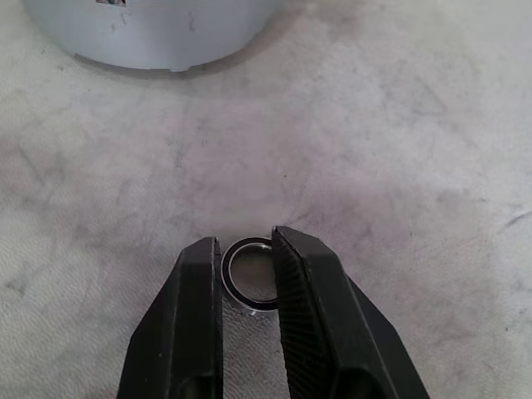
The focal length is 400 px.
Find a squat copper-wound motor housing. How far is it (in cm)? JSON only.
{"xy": [175, 23], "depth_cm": 11.4}
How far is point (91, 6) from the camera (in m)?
0.112
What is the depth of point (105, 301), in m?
0.101
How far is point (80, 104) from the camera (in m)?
0.128
